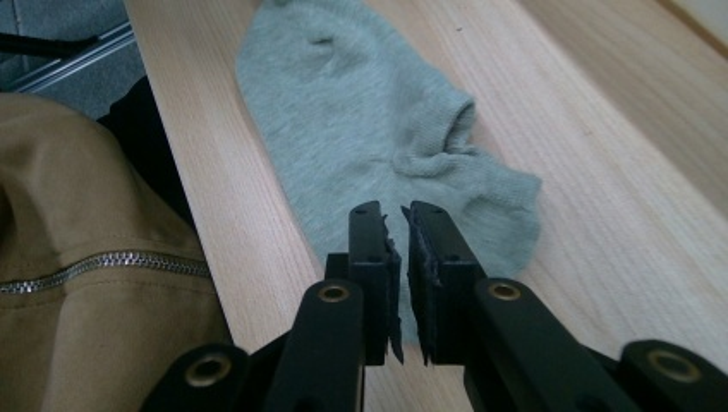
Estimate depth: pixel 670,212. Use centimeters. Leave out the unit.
13.1

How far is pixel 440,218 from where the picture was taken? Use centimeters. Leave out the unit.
8.3

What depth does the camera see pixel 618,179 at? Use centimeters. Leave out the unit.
13.7

